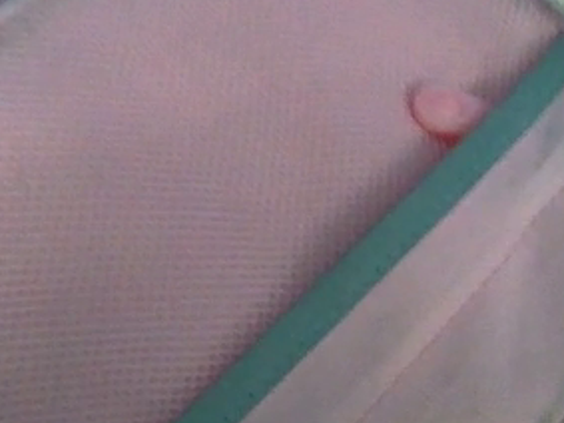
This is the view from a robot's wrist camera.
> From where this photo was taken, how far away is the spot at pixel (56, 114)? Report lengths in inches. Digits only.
6.5
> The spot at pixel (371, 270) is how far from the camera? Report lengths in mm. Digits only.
163
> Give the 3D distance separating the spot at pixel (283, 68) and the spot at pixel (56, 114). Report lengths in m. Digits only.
0.053
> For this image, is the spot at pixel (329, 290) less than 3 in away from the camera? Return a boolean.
false
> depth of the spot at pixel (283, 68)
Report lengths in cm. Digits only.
18.4
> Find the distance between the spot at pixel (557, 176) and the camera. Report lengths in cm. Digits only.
18.4
